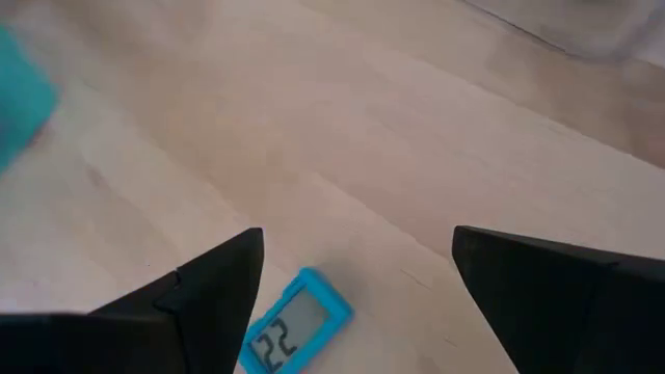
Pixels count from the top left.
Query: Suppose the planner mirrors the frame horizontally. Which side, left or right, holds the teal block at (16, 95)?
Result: right
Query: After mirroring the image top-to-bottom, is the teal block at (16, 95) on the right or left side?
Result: left
